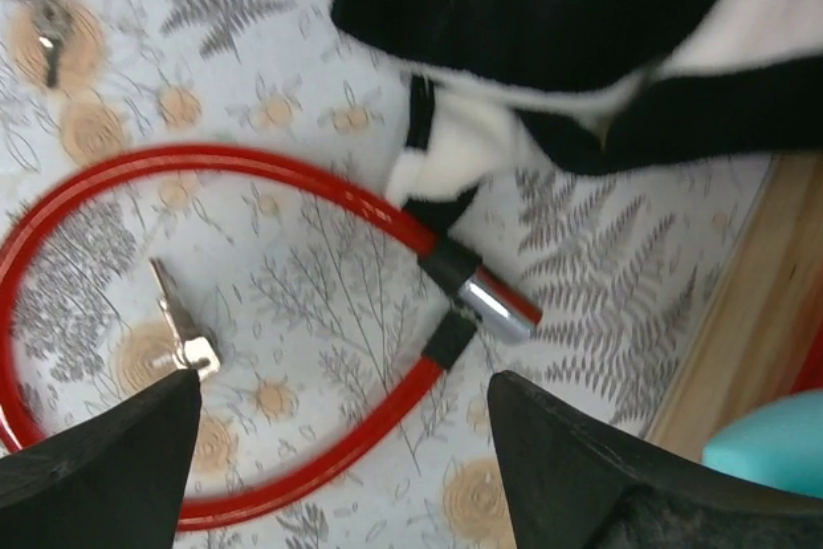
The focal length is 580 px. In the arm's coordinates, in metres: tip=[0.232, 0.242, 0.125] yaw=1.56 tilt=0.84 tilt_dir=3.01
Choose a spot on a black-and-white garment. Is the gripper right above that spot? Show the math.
Black-and-white garment: at (620, 80)
Where the gripper would land: (313, 339)
Error right in the picture ≈ 0.113 m
Error up in the picture ≈ 0.102 m
Picture right, in the arm's axes = (cos(yaw), sin(yaw)) = (cos(1.56), sin(1.56)) = (0.011, 1.000)
Picture up, in the arm's axes = (-sin(yaw), cos(yaw)) = (-1.000, 0.011)
Move = error right × picture right + error up × picture up = 0.113 × (0.011, 1.000) + 0.102 × (-1.000, 0.011) = (-0.101, 0.114) m
Goal = tip + move = (0.232, 0.242) + (-0.101, 0.114) = (0.131, 0.356) m
Distance to move = √((-0.101)² + 0.114²) = 0.152 m
Lined up (within 0.02 m)? 0.152 ≥ 0.02, so no
